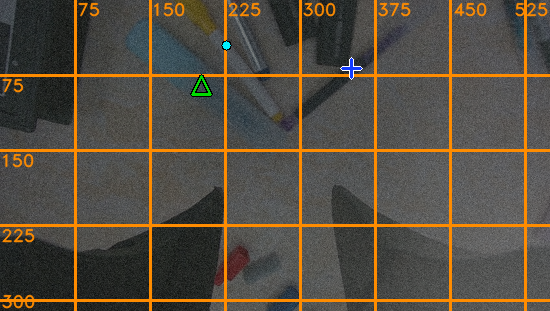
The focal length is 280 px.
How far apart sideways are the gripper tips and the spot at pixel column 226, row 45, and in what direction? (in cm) 3.5 left
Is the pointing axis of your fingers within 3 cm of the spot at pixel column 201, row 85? no
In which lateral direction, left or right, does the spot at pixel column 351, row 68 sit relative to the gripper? right
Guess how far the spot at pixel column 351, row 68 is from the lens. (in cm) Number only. 20.1
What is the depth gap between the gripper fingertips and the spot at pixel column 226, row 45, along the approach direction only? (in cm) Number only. 9.1
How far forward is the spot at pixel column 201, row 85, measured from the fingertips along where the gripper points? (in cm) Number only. 6.8
